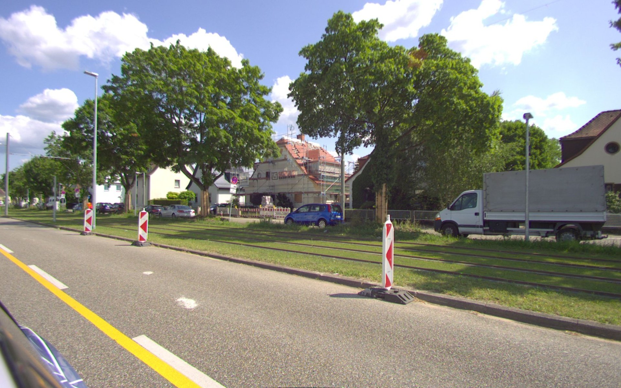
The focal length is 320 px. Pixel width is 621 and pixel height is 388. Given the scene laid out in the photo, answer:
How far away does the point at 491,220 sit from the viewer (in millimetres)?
13000

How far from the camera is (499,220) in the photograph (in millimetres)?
12880

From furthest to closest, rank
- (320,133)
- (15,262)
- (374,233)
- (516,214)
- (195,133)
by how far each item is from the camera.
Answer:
(195,133)
(320,133)
(374,233)
(516,214)
(15,262)

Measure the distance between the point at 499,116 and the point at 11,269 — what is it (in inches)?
648

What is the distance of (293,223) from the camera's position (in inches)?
749

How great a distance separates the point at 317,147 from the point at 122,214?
26707 millimetres

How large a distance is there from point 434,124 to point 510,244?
22.3ft

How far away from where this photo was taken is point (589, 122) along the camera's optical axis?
79.0 feet

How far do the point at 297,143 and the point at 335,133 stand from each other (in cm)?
2495

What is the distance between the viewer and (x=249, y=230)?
60.4 ft

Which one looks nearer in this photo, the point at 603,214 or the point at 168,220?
the point at 603,214

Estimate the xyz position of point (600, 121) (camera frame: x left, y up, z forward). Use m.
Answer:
(-21.73, 5.13, 23.80)

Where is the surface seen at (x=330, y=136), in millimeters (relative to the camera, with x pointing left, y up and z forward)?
(-1480, 3285, 19440)

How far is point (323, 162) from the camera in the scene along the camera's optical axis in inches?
1418

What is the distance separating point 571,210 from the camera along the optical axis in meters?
11.4

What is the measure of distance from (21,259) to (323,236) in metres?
10.8

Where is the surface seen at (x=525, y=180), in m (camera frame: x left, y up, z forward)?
(-8.43, 0.46, 12.38)

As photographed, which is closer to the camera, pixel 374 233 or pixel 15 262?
pixel 15 262

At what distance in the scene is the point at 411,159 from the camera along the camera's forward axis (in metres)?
24.2

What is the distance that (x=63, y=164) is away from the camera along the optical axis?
49.6m

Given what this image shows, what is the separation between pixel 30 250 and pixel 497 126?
17.6 m

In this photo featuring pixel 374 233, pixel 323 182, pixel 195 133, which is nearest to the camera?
pixel 374 233

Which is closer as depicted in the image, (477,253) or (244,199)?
(477,253)
